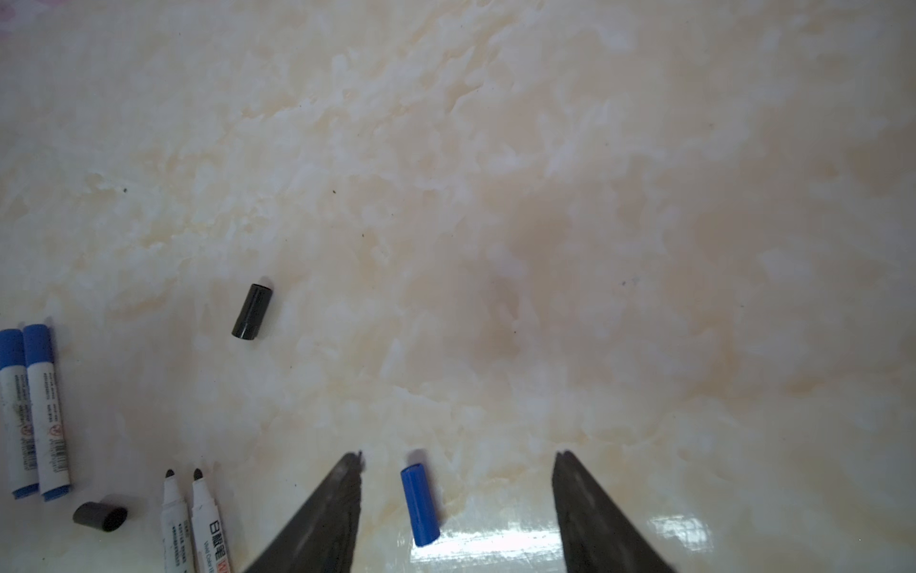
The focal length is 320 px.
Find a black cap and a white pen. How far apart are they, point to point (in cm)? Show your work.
Black cap: pixel (249, 319), depth ≈ 21.5 cm
White pen: pixel (205, 516), depth ≈ 20.4 cm
Offset across the image ≈ 11.9 cm
Depth offset = 21.5 - 20.4 = 1.1 cm
Distance = sqrt(offset across the image^2 + depth offset^2) = sqrt(11.9^2 + 1.1^2) = 12.0 cm
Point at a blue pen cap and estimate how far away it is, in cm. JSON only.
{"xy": [424, 524], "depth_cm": 16.7}
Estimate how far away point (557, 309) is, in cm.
17.4
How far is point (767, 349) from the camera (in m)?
0.148
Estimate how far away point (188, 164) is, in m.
0.265
